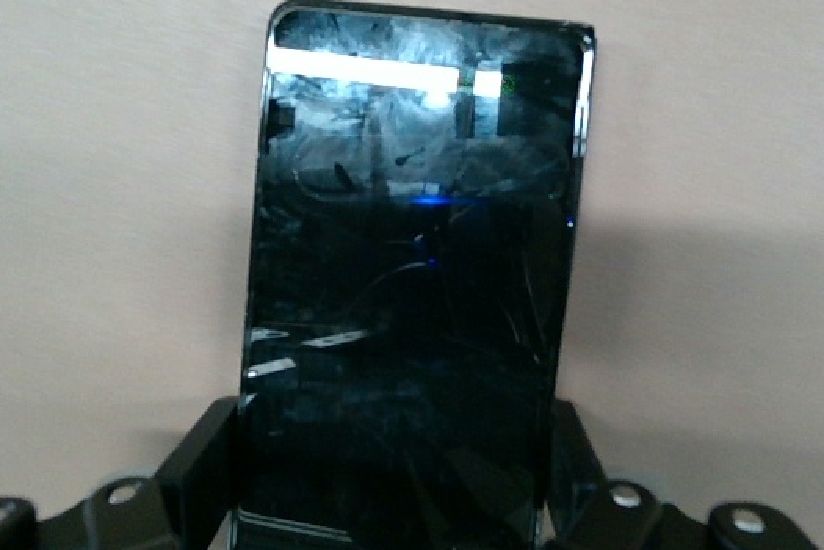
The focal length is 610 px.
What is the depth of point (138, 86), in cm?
14.4
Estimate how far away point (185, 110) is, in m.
0.144
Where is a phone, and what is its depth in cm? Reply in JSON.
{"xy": [425, 132], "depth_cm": 13.8}
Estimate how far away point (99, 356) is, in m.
0.149
